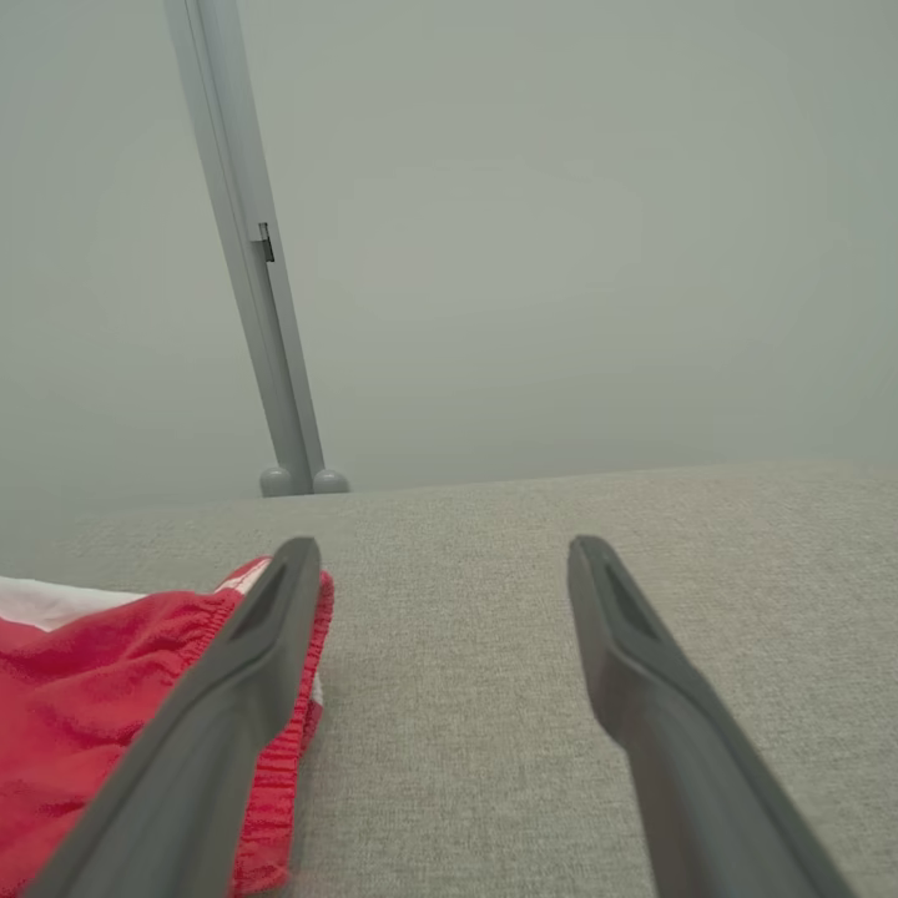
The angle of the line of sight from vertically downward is 67°.
